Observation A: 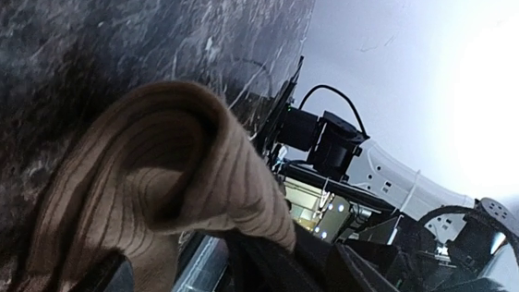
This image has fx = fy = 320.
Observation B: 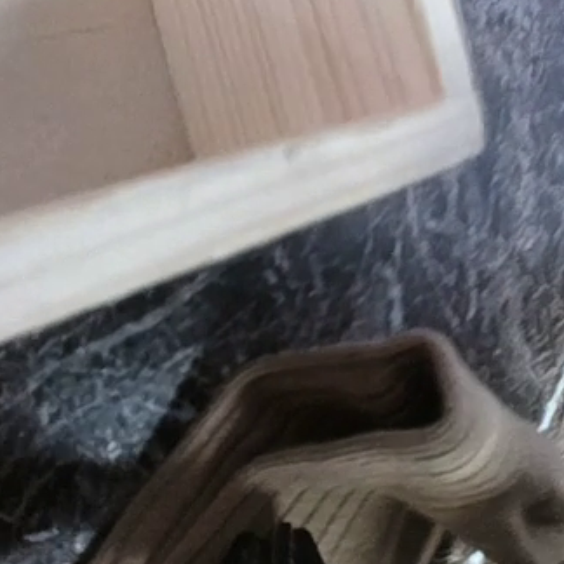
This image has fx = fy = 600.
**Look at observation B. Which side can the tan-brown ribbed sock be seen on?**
right

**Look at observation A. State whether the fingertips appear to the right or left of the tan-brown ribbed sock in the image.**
right

